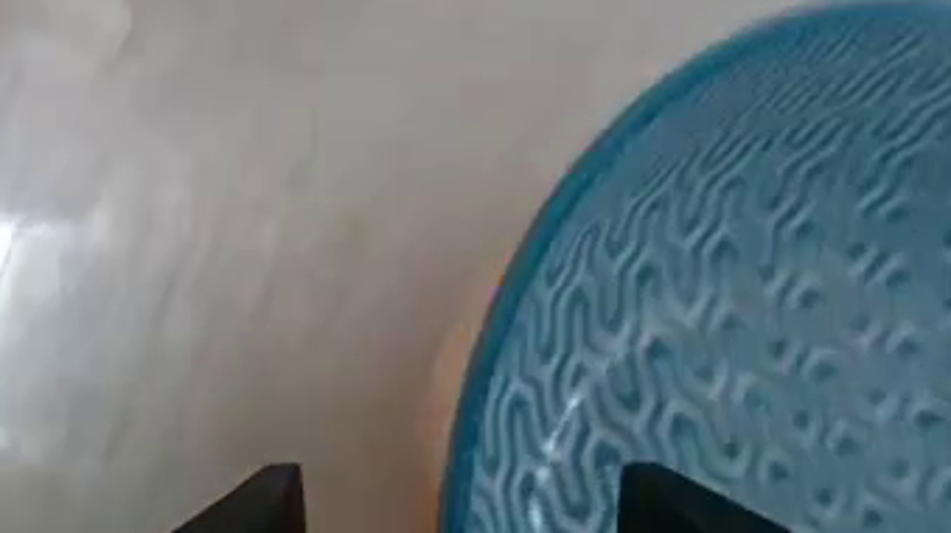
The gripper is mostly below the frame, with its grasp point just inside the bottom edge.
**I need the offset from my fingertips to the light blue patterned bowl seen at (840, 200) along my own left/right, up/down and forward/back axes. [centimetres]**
5.7 cm to the right, 3.1 cm up and 3.5 cm forward in the hand's frame.

